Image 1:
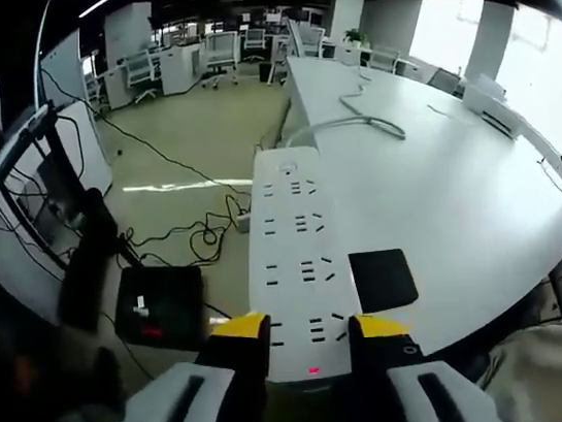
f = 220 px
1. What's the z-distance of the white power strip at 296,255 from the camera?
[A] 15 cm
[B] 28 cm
[A]
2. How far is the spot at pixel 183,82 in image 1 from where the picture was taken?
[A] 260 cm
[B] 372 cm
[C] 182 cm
[A]
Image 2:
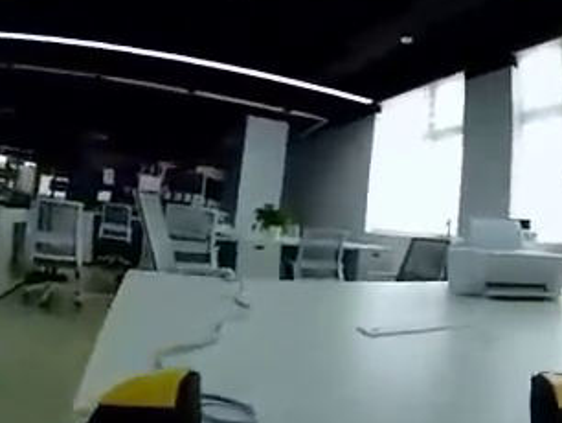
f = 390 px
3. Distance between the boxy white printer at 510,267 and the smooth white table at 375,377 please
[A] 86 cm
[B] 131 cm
[A]
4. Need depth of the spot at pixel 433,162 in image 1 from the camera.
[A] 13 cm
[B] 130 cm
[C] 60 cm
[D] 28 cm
[D]
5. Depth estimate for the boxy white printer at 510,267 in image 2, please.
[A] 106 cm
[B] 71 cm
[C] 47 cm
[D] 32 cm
[A]
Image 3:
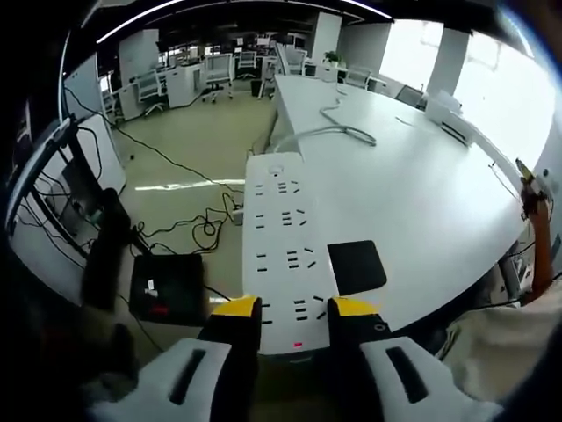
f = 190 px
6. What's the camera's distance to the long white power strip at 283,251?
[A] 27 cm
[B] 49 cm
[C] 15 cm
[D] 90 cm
[C]
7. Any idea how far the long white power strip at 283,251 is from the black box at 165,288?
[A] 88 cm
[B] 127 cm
[A]
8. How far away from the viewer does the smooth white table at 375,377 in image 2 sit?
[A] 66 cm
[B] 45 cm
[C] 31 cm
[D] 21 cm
[B]
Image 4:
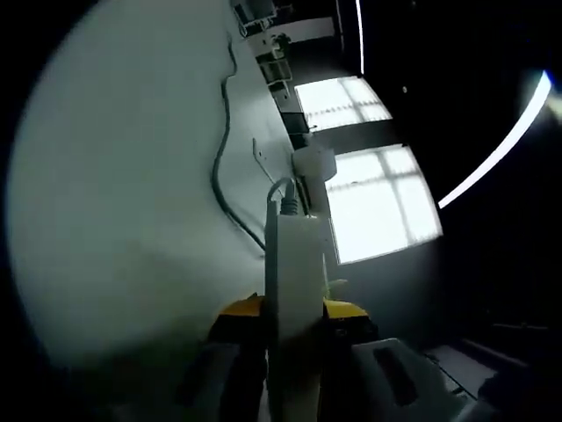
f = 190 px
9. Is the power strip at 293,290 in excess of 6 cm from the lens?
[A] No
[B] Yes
[B]
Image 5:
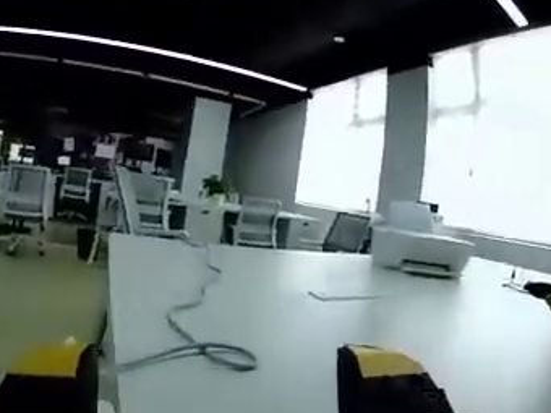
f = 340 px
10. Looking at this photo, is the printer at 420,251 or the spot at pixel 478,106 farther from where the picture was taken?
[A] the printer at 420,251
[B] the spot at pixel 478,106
[B]
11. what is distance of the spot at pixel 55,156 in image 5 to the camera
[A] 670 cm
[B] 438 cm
[B]
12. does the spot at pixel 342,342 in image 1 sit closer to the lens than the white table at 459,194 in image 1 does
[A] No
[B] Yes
[B]
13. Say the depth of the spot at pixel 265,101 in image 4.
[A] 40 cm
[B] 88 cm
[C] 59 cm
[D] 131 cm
[C]
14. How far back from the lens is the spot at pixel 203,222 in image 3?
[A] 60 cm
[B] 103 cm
[B]
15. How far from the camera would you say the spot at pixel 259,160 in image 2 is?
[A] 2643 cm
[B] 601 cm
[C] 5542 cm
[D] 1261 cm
[B]
